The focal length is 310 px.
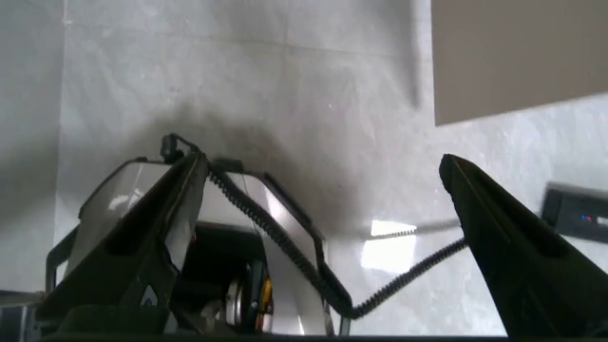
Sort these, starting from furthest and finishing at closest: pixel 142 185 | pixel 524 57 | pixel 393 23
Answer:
pixel 393 23, pixel 142 185, pixel 524 57

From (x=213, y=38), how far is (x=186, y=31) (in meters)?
0.068

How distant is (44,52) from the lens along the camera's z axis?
0.734 meters

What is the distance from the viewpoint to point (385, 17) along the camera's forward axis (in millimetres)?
683

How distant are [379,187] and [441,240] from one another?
188 millimetres

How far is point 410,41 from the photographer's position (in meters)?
0.681

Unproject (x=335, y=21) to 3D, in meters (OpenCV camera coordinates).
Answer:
(0.072, -0.331, 0.696)

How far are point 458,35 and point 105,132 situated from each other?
2.621 feet

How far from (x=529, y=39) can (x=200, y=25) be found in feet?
2.203

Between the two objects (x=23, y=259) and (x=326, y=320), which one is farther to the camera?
(x=23, y=259)

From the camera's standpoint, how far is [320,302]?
0.537 meters

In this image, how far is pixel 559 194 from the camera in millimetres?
641

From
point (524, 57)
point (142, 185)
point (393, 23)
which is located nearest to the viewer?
point (524, 57)

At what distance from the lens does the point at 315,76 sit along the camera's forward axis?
71.2 cm

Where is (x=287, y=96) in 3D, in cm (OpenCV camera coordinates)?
(-3.7, -16.9, 72.4)

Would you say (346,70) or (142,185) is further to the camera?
(346,70)

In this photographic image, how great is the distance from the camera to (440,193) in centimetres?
70.5

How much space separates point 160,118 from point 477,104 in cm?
68.1

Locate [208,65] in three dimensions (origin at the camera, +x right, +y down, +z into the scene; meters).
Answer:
(-0.224, -0.247, 0.738)

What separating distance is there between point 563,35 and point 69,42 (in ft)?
3.172

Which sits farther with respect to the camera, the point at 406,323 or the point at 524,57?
the point at 406,323

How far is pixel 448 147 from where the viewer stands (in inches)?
27.27

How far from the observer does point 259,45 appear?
2.364ft
